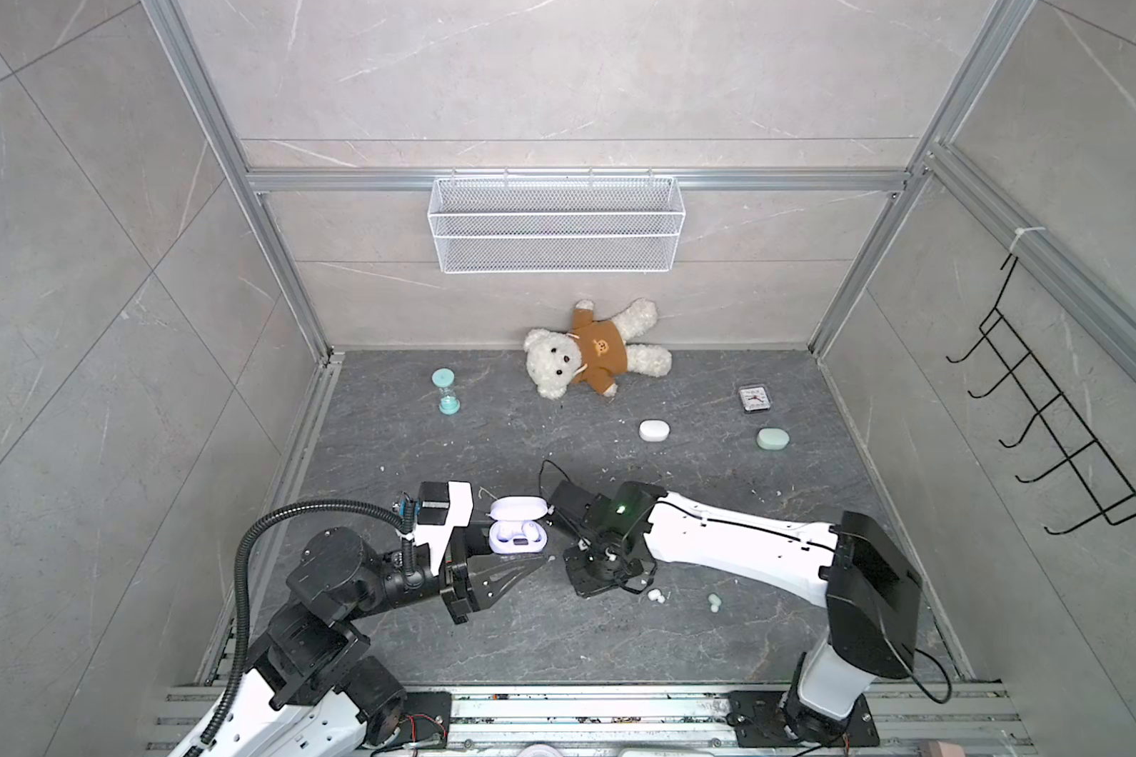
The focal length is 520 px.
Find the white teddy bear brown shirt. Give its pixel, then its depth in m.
(595, 352), 1.126 m
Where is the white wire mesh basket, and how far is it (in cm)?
(620, 227), 90.9 cm
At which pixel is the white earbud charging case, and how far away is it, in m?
(650, 430), 1.064 m
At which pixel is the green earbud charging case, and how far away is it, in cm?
(770, 438), 105.6 cm
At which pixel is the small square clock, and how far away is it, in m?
(754, 398), 1.111 m
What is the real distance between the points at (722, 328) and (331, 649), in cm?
104.7
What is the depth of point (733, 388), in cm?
115.5
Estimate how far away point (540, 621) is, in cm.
84.4
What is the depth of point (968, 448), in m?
0.853
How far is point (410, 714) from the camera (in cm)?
74.8
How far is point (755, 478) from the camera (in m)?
1.017
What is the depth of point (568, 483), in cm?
66.2
